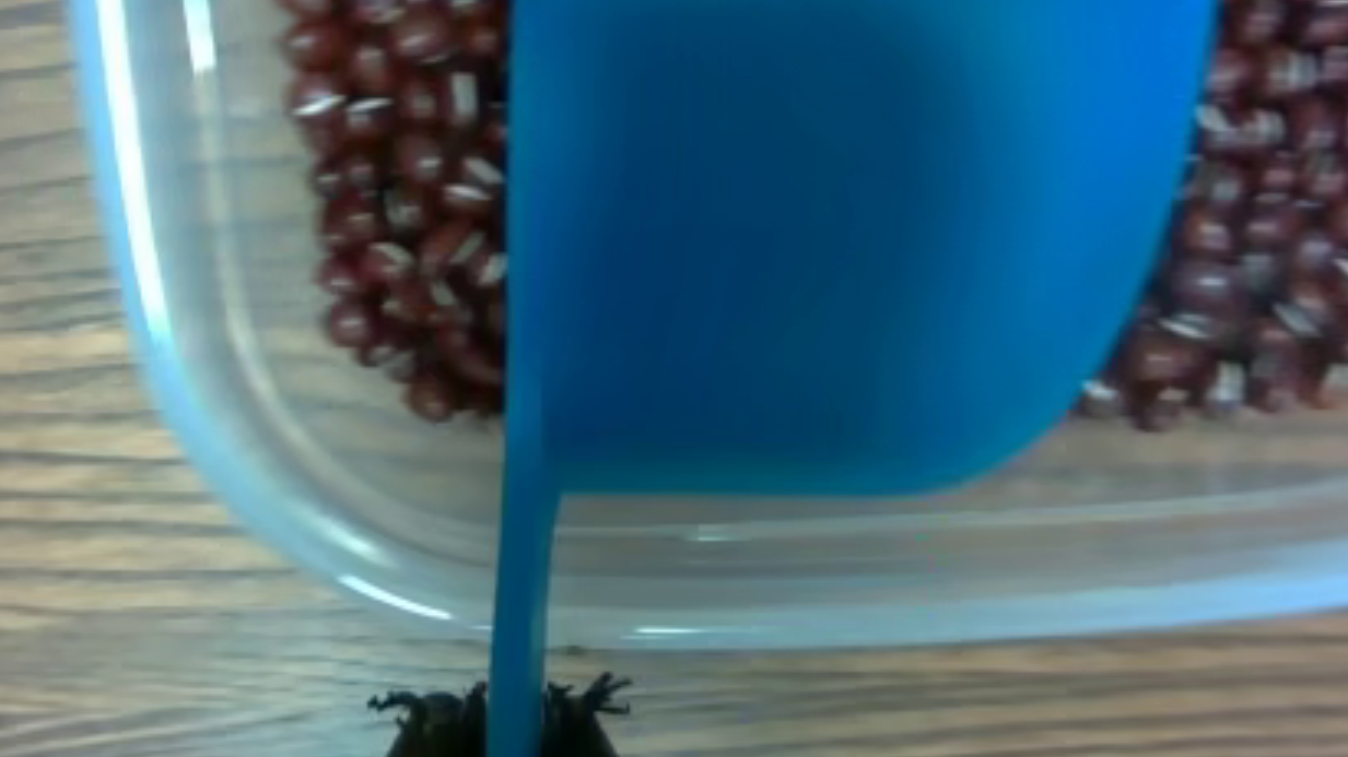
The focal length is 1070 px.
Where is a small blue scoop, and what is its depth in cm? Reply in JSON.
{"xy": [864, 14], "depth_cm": 14.9}
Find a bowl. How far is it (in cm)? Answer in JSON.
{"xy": [1267, 516], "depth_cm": 18.3}
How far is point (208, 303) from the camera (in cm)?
17.5
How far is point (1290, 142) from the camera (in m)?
0.153
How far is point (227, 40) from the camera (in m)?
0.165
